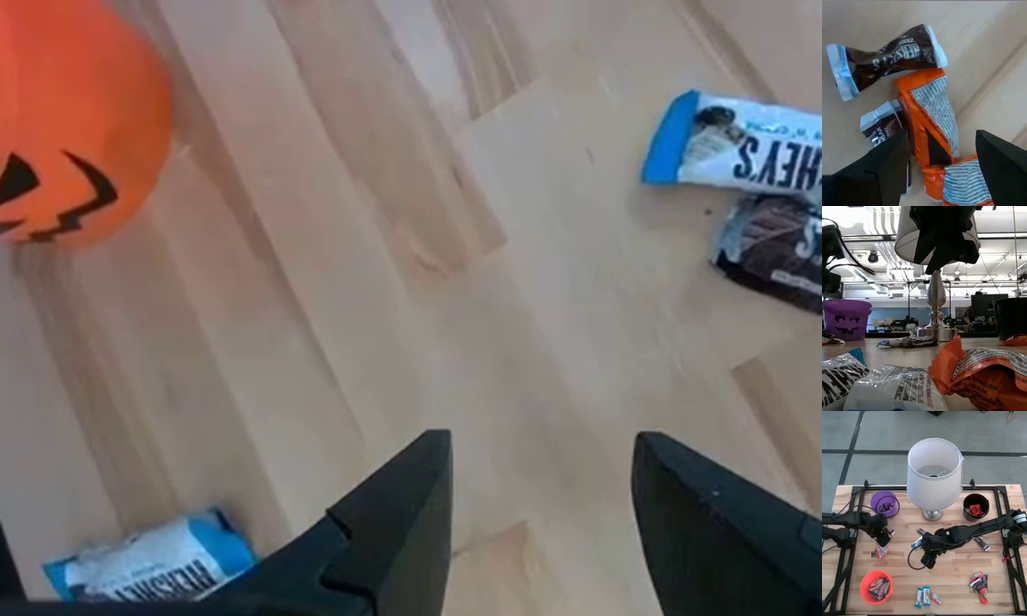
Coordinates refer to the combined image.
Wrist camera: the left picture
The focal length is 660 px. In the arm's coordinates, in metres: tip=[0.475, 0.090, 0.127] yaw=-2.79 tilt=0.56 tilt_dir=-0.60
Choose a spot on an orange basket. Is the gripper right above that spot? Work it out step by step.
Orange basket: pixel (1, 111)
Where the gripper would land: (650, 441)
Gap right in the image ≈ -0.192 m
Gap up in the image ≈ 0.104 m
Image right, in the arm's axes = (cos(yaw), sin(yaw)) = (cos(-2.79), sin(-2.79)) = (-0.939, -0.344)
Image up, in the arm's axes = (-sin(yaw), cos(yaw)) = (0.344, -0.939)
Move = gap right × image right + gap up × image up = -0.192 × (-0.939, -0.344) + 0.104 × (0.344, -0.939) = (0.216, -0.032) m
New position = tip + move = (0.475, 0.090) + (0.216, -0.032) = (0.691, 0.058) m
Distance to move = √(0.216² + (-0.032)²) = 0.218 m
Lined up (within 0.02 m)? 0.218 ≥ 0.02, so no
